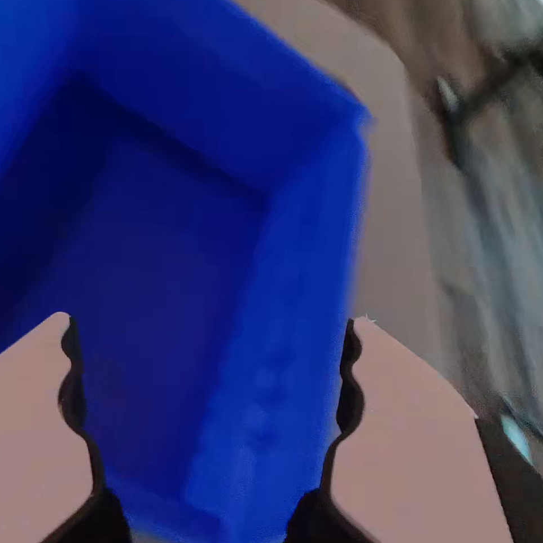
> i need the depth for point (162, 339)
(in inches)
About 11.0 in.
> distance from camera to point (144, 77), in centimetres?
About 34.3 cm.
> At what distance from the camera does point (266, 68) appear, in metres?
About 0.332 m.
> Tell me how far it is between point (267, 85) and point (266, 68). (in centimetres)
About 1.1 cm.
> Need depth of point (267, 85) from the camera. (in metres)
About 0.339 m.
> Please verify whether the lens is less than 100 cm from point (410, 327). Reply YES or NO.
YES.
